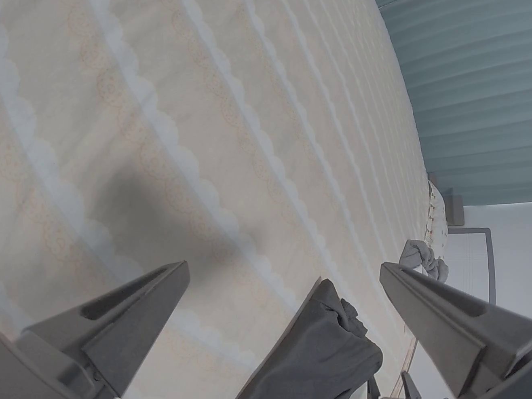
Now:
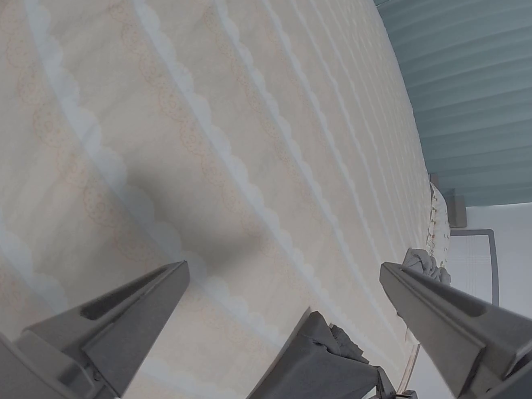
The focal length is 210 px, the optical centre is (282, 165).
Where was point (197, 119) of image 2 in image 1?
[234, 97]
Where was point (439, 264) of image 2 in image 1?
[437, 257]
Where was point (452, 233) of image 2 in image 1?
[449, 230]
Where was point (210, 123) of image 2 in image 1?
[244, 101]
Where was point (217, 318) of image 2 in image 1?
[245, 274]
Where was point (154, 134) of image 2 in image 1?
[200, 105]
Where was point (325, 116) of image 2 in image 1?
[334, 106]
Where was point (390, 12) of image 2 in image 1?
[392, 14]
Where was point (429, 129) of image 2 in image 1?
[428, 128]
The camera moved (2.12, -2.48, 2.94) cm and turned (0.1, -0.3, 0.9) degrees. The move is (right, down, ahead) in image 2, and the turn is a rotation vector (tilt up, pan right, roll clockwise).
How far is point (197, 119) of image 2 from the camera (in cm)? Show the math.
Same point in image 1: (234, 97)
Lens distortion: small
Corrected for the turn = (234, 97) rotated by (-0.1, 0.3, -0.9) degrees = (234, 98)
Shift in x = 234 - 197 = 37 px
Pixels from centre = 234 - 282 = -48 px
Depth = (focal length * move right - pixels from centre * move ahead) / shift = (210 * 2.12 - (-48) * 2.94) / 37 = (445.2 - (-141.12)) / 37 = 586.32 / 37 = 15.8 cm
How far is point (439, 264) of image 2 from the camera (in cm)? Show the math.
Same point in image 1: (437, 257)
Lens distortion: too large to triangulate
Depth: about 81.8 cm
